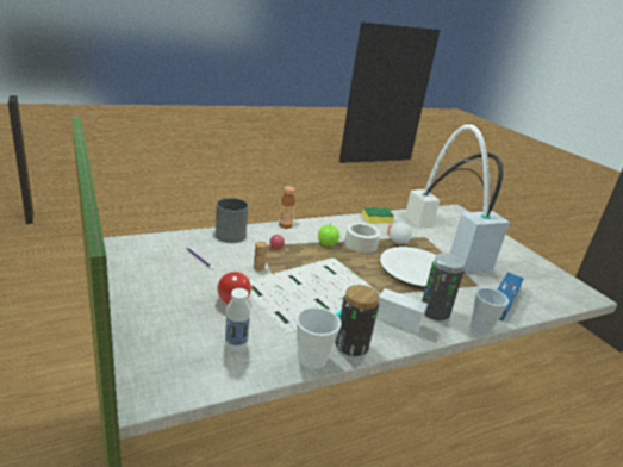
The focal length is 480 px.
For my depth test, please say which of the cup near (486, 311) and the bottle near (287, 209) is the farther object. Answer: the bottle
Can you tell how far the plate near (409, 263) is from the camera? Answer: Its depth is about 1.36 m.
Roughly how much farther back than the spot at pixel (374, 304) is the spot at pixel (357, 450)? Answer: Just about 0.68 m.
